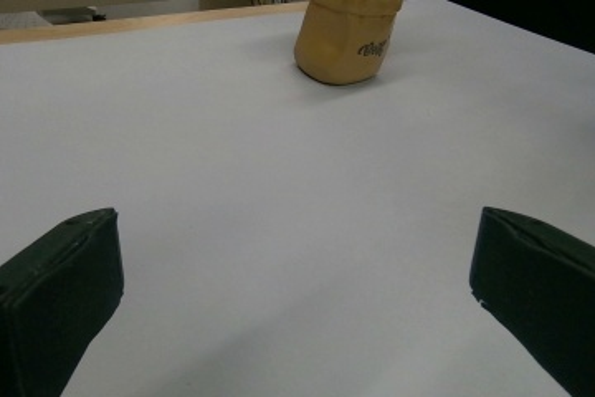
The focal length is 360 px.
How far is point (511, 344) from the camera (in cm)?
15.5
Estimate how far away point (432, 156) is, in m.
0.256
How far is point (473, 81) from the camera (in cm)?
36.3
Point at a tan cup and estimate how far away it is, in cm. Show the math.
Position in the image: (341, 45)
Opposite edges: (296, 42), (387, 42)
Size in pixels = 387 − 296 = 91 px
Physical size ≈ 7.8 cm
Depth = focal length × physical size ÷ size in pixels = 360 × 7.8 ÷ 91 = 30.9 cm
